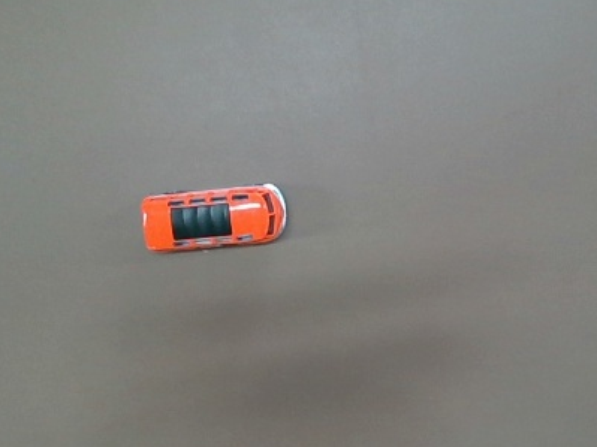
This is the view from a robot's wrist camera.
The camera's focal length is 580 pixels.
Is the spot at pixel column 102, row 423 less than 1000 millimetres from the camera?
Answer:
yes
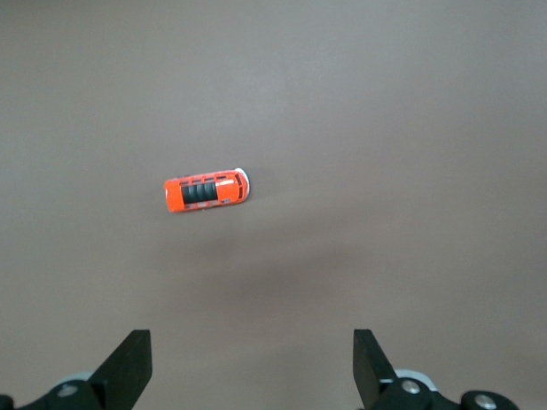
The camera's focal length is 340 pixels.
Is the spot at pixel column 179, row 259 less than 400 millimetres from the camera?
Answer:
no
